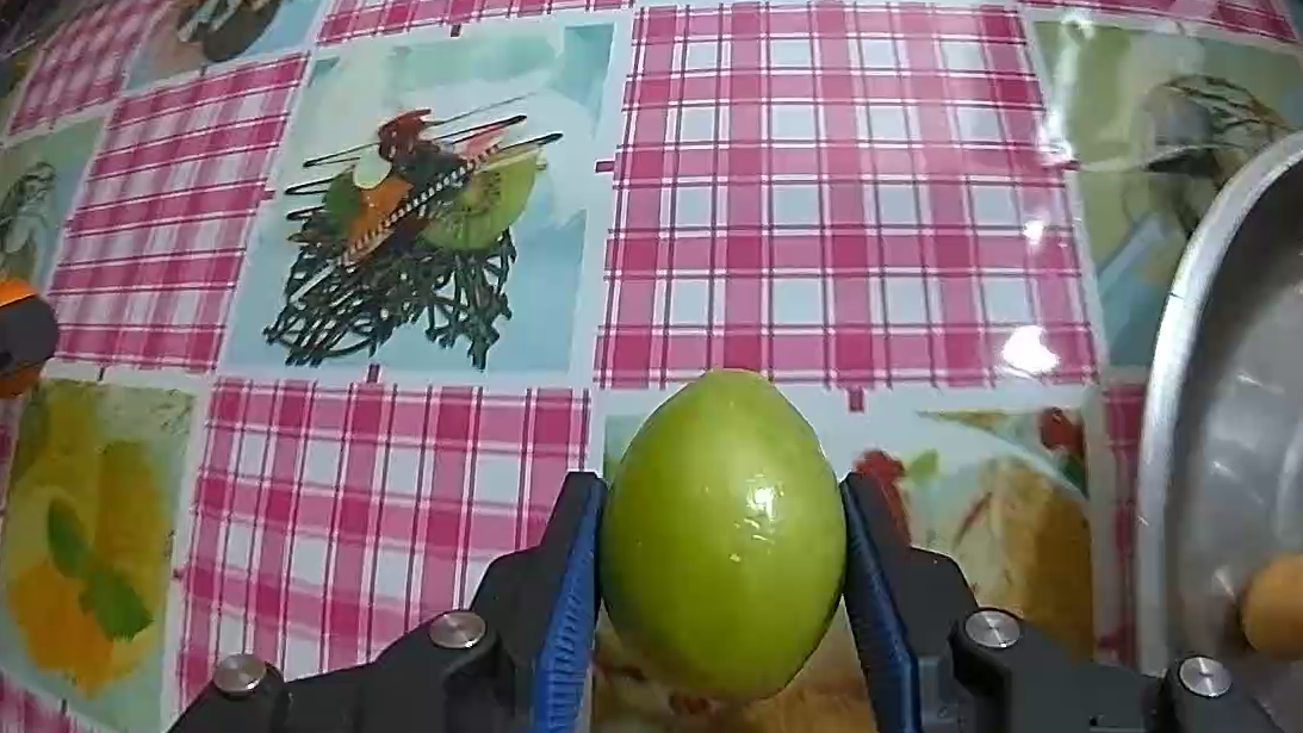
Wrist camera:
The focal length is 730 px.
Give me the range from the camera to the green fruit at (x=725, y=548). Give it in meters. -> Maybe 0.090 meters.
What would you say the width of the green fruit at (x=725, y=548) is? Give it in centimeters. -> Probably around 3.4 centimeters.
